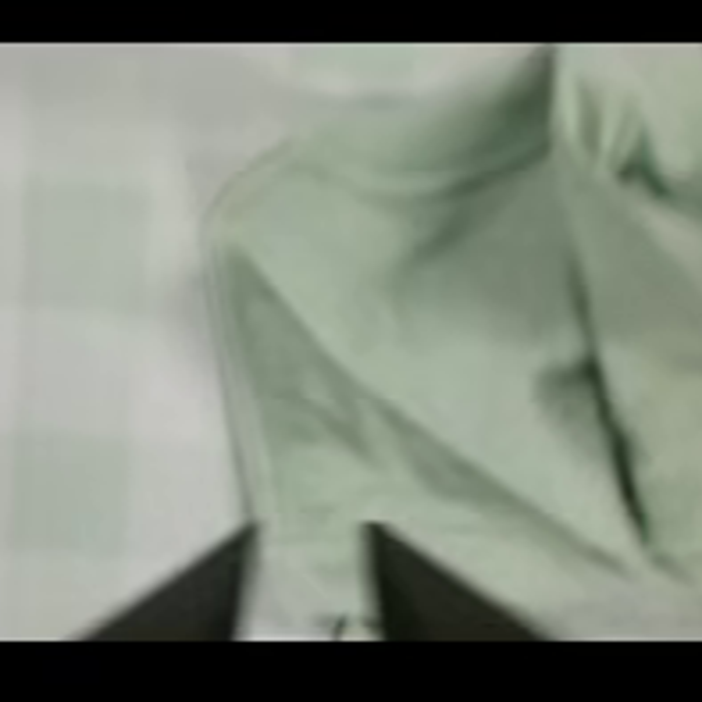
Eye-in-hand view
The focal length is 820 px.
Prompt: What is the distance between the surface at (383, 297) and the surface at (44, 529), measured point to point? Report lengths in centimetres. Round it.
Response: 14 cm

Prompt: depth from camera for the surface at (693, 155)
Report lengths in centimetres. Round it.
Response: Maybe 29 cm.

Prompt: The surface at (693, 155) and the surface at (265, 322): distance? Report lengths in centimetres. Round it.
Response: Around 16 cm.

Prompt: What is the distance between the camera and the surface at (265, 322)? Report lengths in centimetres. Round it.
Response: 28 cm.

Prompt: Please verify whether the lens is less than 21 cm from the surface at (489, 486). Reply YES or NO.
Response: NO

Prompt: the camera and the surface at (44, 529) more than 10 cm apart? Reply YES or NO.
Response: YES

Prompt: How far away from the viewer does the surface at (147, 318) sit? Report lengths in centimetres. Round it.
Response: Its depth is about 28 cm.

